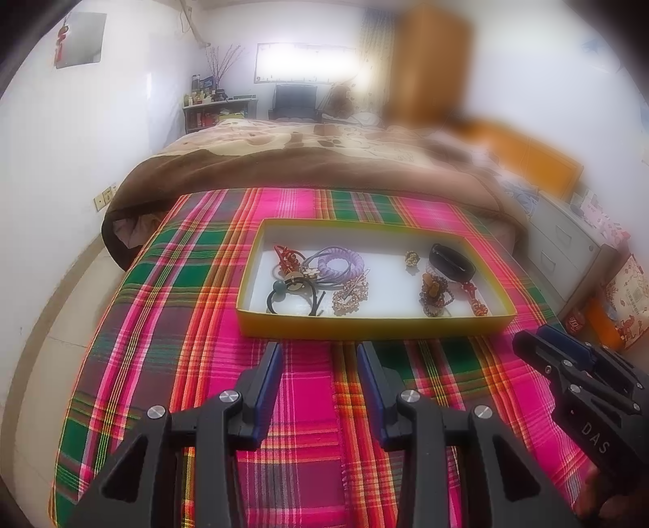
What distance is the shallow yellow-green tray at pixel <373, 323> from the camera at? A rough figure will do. about 19 centimetres
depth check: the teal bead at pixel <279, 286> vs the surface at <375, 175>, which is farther the surface at <375, 175>
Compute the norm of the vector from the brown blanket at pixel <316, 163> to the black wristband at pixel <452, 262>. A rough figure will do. about 64 centimetres
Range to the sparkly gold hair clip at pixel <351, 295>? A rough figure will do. about 25 centimetres
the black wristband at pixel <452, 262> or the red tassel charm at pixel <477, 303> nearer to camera the red tassel charm
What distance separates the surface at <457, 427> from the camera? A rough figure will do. about 6 centimetres
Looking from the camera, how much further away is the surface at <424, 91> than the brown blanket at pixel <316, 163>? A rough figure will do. about 84 centimetres
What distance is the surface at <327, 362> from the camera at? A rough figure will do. about 19 centimetres
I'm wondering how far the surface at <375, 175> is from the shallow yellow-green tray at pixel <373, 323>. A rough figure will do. about 71 centimetres
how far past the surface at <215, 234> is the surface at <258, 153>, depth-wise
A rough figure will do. about 42 centimetres
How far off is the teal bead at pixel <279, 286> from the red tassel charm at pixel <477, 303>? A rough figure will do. about 22 centimetres
